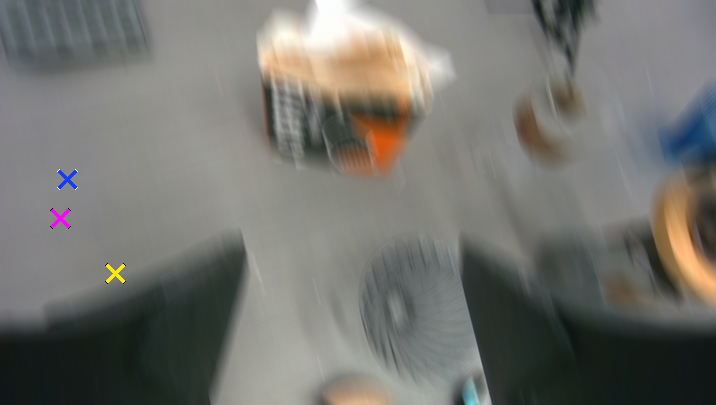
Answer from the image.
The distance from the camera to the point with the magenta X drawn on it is 34.6 centimetres.
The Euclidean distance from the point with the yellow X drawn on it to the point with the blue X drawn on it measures 10.9 centimetres.
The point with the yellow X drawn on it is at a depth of 34.0 centimetres.
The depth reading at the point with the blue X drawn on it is 35.7 centimetres.
